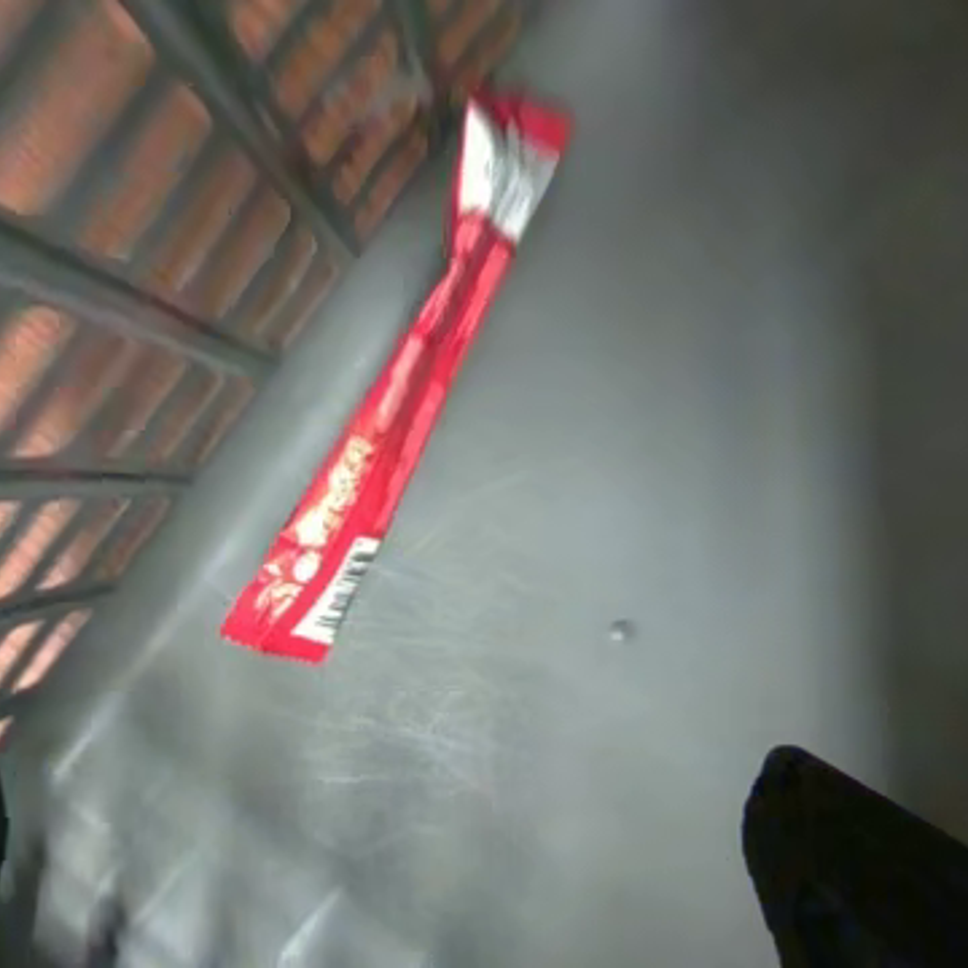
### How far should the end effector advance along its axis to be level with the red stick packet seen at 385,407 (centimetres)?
Roughly 14.1cm

